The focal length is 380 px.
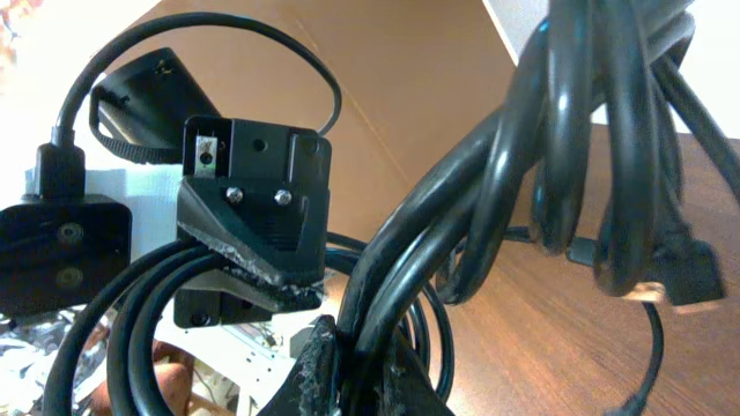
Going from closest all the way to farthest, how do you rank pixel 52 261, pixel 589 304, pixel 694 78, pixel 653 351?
pixel 52 261 → pixel 653 351 → pixel 589 304 → pixel 694 78

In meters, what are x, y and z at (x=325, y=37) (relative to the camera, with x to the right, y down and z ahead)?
(-0.100, -0.407, 0.900)

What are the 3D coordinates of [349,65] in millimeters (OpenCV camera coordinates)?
(-43, -351, 932)

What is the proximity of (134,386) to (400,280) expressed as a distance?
0.253 ft

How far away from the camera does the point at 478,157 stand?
0.075m

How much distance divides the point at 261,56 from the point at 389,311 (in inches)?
36.44

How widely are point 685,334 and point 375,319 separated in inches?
20.12

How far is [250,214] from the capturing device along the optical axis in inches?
6.14

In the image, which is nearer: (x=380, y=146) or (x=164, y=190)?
(x=164, y=190)

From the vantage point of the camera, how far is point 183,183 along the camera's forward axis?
146 mm

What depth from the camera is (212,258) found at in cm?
14.4

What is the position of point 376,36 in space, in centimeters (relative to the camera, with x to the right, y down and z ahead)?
(2.3, -42.0, 92.3)

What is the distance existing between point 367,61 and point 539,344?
0.735 m

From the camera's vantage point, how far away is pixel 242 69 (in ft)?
2.908

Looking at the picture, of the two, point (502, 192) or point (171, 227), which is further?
point (171, 227)

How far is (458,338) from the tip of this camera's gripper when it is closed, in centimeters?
58.0

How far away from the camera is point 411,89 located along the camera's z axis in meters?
0.981

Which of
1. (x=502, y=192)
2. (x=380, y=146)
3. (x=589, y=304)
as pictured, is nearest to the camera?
(x=502, y=192)

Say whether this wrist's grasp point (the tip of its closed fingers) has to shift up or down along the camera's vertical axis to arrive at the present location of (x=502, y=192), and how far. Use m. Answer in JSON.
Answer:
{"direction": "up", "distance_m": 0.037}

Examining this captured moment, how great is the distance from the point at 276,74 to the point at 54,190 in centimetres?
82.2

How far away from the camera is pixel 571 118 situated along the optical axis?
66mm

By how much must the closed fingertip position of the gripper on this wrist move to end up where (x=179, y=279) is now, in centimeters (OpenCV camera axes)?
(-6.7, -0.9, 3.9)

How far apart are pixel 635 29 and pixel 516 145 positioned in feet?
0.095

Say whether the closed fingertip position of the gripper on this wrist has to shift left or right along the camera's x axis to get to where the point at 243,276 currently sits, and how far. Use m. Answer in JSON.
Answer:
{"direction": "left", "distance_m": 0.048}

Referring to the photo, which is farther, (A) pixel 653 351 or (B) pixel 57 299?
(A) pixel 653 351

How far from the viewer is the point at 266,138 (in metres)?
0.175

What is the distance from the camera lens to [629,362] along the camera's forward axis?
436 mm
